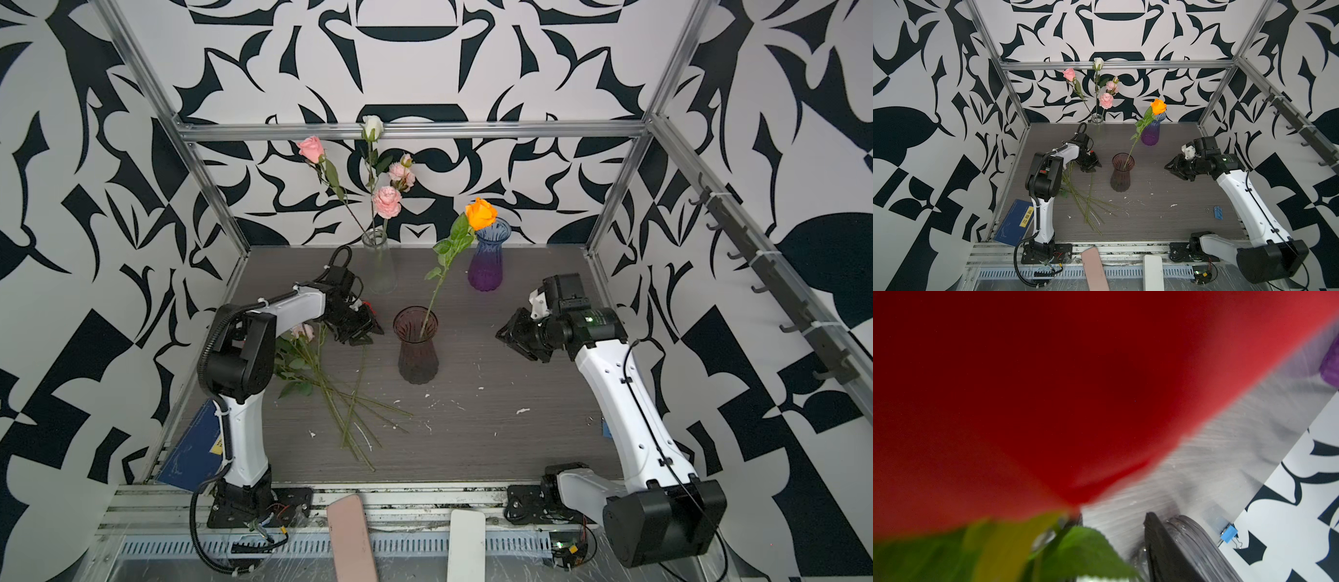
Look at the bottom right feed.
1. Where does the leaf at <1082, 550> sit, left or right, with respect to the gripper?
left
